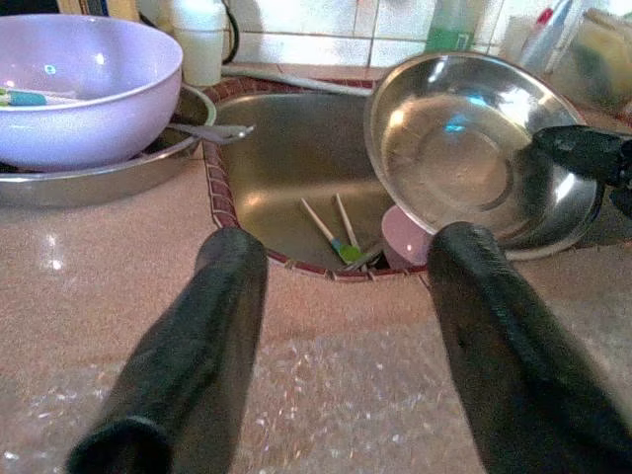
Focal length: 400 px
Operator: Give the depth of the surface at 11,92 relative to the camera.
1. 10 centimeters
2. 19 centimeters
3. 36 centimeters
4. 68 centimeters
Robot: 2.
Operator: How much is the distance from the shallow metal dish located at 118,169 to the surface at 23,428?
1. 13 centimeters
2. 29 centimeters
Robot: 1.
Operator: Estimate the distance between the camera and the shallow metal dish located at 118,169.
1. 22 centimeters
2. 69 centimeters
3. 39 centimeters
Robot: 1.
Operator: distance camera the surface at 23,428
1. 92 centimeters
2. 48 centimeters
3. 25 centimeters
4. 13 centimeters
Robot: 4.
Operator: Is it the case that the surface at 520,296 is closer to the camera than the surface at 393,399?
1. No
2. Yes
Robot: 2.
Operator: Estimate depth: the surface at 288,374.
1. 6 centimeters
2. 10 centimeters
3. 16 centimeters
Robot: 3.
Operator: What depth does the camera see the surface at 34,326 at?
1. 17 centimeters
2. 5 centimeters
3. 9 centimeters
Robot: 1.
